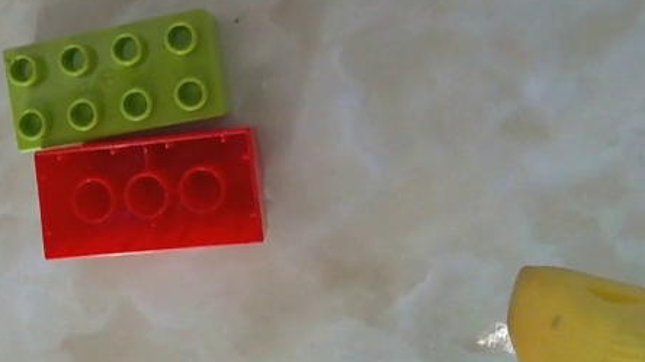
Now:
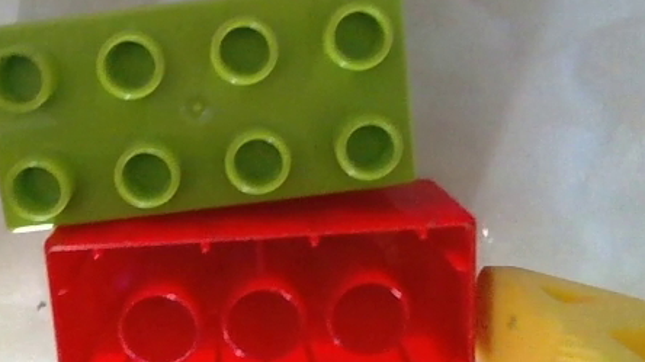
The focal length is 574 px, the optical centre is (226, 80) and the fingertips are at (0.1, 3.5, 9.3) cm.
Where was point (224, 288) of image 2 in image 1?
[125, 177]
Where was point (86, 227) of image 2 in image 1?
[55, 145]
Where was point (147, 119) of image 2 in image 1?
[82, 86]
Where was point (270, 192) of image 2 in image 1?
[144, 120]
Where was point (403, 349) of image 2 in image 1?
[222, 208]
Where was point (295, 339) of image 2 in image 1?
[163, 203]
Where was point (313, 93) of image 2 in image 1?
[161, 68]
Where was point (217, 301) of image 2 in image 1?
[121, 184]
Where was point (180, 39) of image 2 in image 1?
[97, 45]
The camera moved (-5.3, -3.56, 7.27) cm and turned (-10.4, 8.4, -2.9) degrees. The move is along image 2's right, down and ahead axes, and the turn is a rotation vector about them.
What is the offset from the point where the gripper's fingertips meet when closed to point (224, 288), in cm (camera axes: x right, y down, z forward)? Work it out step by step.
Same point in image 1: (125, 177)
Lens distortion: small
Corrected for the turn = (125, 177) rotated by (10.4, -8.4, 2.9) degrees = (35, 66)
Shift in y = 66 - 288 = -222 px
Pixels from centre = 66 - 80 = -14 px
Depth = (focal length * move down - pixels from centre * move ahead) / shift = (574 * (-3.56) - (-14) * 7.27) / (-222) = (-2043.44 - (-101.78)) / (-222) = -1941.66 / (-222) = 8.7 cm
Right of the camera = (x - centre x) * depth / focal length = (224 - 226) * 8.7 / 574 = 0.0 cm
Down from the camera = (y - centre y) * depth / focal length = (288 - 80) * 8.7 / 574 = 3.2 cm
Offset = (right, down, depth) - fingertips = (0.0, 3.2, 8.7) - (0.1, 3.5, 9.3) = (-0.1, -0.3, -0.6) cm
Would the fingertips close on that exact spot? yes
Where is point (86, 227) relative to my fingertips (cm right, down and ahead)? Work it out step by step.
Same point in image 1: (55, 145)
Lens distortion: small
Corrected for the turn = (55, 145) rotated by (10.4, -8.4, 2.9) degrees = (-42, 30)
Shift in y = 30 - 227 = -197 px
Pixels from centre = 30 - 80 = -50 px
Depth = (focal length * move down - pixels from centre * move ahead) / shift = (574 * (-3.56) - (-50) * 7.27) / (-197) = (-2043.44 - (-363.5)) / (-197) = -1679.94 / (-197) = 8.5 cm
Right of the camera = (x - centre x) * depth / focal length = (86 - 226) * 8.5 / 574 = -2.1 cm
Down from the camera = (y - centre y) * depth / focal length = (227 - 80) * 8.5 / 574 = 2.2 cm
Offset = (right, down, depth) - fingertips = (-2.1, 2.2, 8.5) - (0.1, 3.5, 9.3) = (-2.2, -1.3, -0.8) cm
Would the fingertips close on that exact spot? maybe
